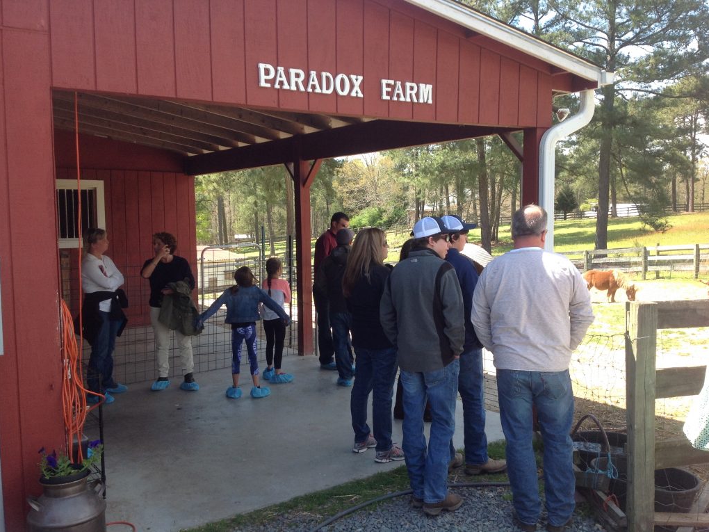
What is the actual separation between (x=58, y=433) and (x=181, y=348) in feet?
10.6

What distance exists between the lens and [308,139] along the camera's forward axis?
826cm

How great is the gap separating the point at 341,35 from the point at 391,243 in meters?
33.1

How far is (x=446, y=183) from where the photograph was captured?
23.3 meters

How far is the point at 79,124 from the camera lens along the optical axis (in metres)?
8.62

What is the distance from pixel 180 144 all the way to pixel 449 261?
262 inches

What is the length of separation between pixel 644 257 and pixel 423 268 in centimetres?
1706

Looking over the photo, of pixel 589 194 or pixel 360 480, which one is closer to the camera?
pixel 360 480

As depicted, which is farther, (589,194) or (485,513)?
(589,194)

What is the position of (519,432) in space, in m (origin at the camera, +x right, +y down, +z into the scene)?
(0.98, 0.98, 3.73)

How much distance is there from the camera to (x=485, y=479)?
4586 mm

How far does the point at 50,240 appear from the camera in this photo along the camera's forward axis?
356cm

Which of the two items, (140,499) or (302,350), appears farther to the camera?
(302,350)

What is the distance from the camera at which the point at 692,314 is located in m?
3.73

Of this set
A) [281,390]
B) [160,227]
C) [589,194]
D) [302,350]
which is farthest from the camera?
[589,194]

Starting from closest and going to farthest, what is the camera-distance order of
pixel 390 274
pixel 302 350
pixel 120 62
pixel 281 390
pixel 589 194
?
pixel 120 62, pixel 390 274, pixel 281 390, pixel 302 350, pixel 589 194

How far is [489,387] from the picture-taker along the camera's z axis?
7.19 m

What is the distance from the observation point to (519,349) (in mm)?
3639

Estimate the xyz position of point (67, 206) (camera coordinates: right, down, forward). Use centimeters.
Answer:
(-428, -88, 941)

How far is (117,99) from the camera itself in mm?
6805

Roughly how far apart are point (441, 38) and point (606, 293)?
11.3 meters

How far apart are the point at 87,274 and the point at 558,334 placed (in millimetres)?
4494

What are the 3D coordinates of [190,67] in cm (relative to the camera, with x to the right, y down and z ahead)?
(-106, -128, 406)
